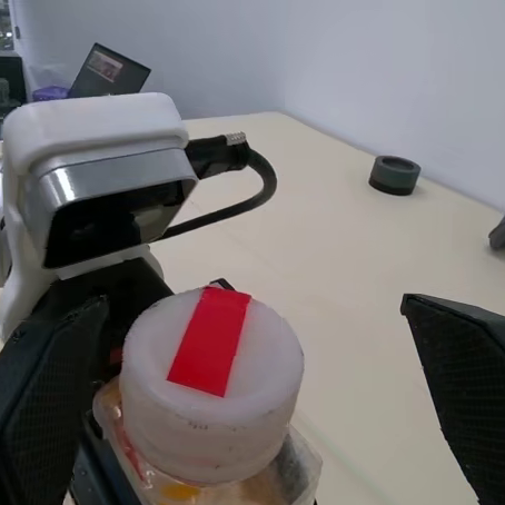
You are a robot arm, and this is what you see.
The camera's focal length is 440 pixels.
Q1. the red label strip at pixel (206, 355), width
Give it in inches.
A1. roughly 0.4 inches

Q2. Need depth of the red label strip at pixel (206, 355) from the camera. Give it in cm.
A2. roughly 8.8 centimeters

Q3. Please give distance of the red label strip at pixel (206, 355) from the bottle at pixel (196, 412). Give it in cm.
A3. roughly 1.3 centimeters

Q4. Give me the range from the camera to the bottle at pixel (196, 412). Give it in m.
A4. roughly 0.079 meters

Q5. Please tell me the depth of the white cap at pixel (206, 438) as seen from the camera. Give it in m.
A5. roughly 0.080 meters

